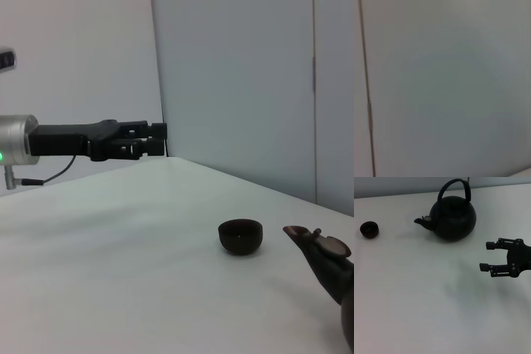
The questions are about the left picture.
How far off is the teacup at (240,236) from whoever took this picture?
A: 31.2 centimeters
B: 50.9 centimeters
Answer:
B
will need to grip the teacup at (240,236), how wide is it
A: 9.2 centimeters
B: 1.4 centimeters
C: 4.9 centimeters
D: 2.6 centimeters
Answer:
C
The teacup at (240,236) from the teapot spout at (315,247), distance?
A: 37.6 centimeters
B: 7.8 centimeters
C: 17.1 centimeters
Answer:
C
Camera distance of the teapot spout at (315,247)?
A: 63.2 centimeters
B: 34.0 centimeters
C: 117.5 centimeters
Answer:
B
